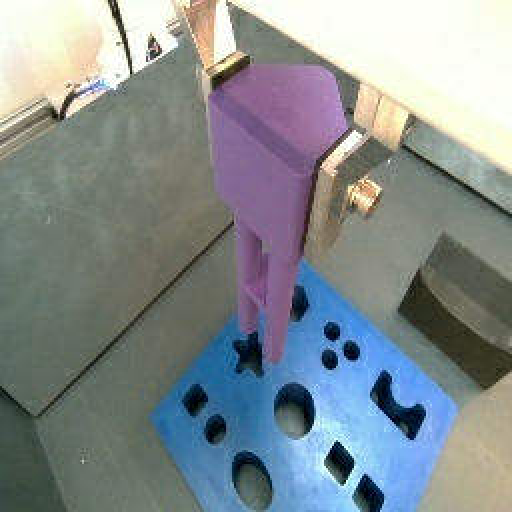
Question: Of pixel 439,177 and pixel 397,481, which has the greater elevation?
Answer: pixel 397,481

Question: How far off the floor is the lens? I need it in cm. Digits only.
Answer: 38.4

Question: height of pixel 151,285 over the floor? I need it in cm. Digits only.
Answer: 2.1

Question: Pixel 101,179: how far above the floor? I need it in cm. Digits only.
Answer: 13.0

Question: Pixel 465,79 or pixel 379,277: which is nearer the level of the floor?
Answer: pixel 379,277

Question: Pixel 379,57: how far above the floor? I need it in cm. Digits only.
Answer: 34.6

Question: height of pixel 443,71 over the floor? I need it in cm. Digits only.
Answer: 34.8

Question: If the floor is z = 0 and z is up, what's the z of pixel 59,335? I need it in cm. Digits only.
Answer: 4.9

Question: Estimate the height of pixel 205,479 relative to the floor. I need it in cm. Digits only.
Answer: 5.0

